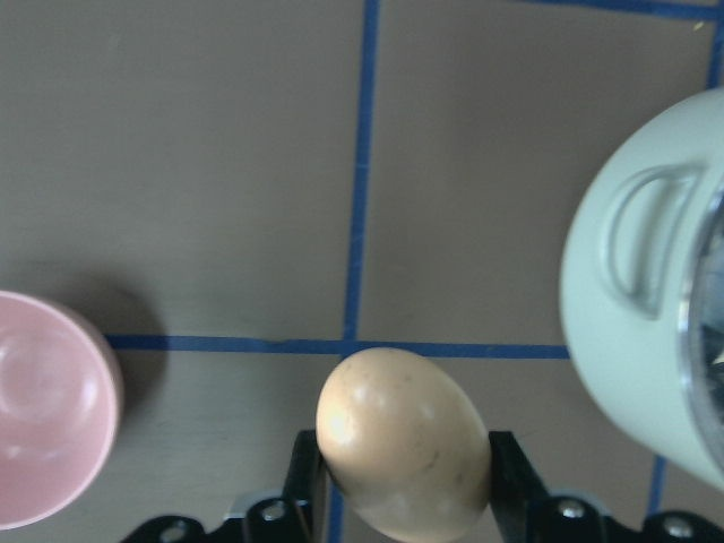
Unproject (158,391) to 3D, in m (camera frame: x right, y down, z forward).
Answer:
(-0.135, 0.079, 0.340)

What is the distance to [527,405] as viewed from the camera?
0.36 metres

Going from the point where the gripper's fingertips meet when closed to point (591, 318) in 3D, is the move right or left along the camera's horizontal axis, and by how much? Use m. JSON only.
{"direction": "right", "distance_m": 0.125}

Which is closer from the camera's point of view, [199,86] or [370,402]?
[370,402]

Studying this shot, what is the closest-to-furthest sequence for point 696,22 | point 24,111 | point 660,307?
point 660,307
point 24,111
point 696,22

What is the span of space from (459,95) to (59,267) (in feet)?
0.90

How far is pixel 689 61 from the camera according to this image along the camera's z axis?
1.118ft

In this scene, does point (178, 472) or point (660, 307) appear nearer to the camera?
point (660, 307)

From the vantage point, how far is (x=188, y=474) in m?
0.35

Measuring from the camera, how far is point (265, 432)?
0.35 metres

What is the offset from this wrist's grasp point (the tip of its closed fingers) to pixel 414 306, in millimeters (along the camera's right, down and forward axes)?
(20, -35, 188)

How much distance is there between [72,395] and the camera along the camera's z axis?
12.62 inches

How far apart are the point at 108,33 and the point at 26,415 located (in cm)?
23.5

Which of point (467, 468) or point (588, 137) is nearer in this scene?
point (467, 468)

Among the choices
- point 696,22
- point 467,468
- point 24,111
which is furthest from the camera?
point 696,22

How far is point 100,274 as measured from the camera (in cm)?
32.7

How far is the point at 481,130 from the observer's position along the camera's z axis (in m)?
0.34

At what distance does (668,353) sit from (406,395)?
0.623 ft

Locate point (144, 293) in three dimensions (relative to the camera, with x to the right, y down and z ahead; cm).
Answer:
(-14.1, 1.5, 33.1)

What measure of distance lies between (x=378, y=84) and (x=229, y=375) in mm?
210

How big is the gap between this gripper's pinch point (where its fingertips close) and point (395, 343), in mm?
190

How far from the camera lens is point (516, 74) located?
13.12 inches

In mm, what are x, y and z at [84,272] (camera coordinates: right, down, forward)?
(-177, 1, 326)

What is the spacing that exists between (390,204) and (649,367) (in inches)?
6.92

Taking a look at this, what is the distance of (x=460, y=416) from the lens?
14.3cm

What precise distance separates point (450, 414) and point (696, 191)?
8.03 inches

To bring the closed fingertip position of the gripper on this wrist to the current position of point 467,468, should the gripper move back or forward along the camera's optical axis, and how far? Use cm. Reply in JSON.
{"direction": "back", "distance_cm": 2.3}
